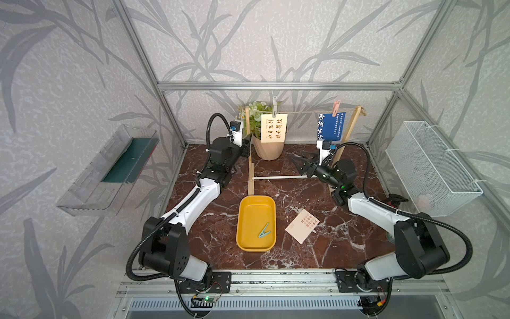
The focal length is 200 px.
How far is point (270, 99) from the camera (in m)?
1.044
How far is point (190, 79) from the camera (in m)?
0.953
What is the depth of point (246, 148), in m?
0.715
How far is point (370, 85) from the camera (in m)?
0.955
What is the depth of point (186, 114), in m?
1.098
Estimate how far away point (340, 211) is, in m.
0.940
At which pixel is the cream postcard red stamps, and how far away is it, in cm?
(304, 223), 89.8 cm
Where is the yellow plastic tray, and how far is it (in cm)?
(254, 213), 92.1 cm
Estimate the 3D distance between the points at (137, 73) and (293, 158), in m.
0.763
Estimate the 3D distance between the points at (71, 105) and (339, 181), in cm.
84.9
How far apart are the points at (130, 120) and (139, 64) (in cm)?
25.6
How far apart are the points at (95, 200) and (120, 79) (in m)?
0.460
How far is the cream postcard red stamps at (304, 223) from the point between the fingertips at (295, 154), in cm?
34.4
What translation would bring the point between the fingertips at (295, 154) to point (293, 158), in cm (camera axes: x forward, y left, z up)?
-4.0, 1.4, -1.6
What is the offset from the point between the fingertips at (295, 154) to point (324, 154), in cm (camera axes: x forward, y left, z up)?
-7.2, -9.4, -0.2
